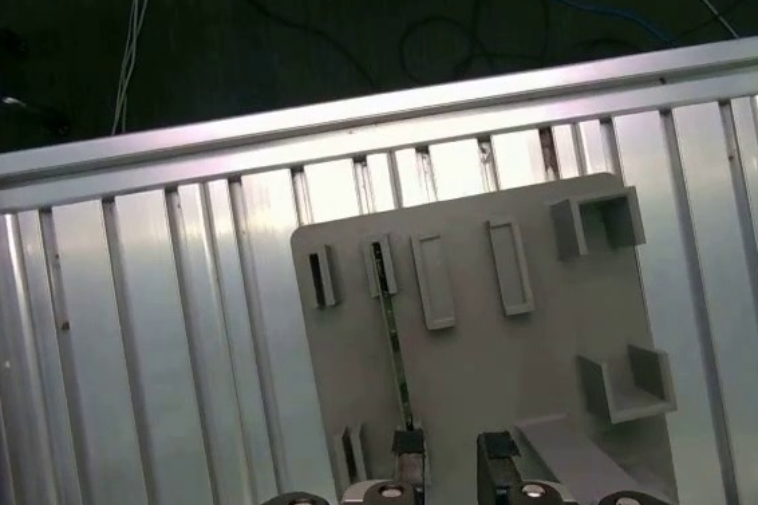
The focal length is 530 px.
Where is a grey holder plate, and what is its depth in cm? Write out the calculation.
Location: (514, 284)
Endpoints: (322, 404), (651, 342)
Span in the image = √((651 - 322)² + (404 - 342)²) = 335 px
True span ≈ 20.7 cm
Distance = focal length × true span / span in the image = 530 × 20.7 / 335 = 32.7 cm
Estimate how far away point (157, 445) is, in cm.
32.6
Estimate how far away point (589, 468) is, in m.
0.237
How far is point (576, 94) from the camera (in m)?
0.345
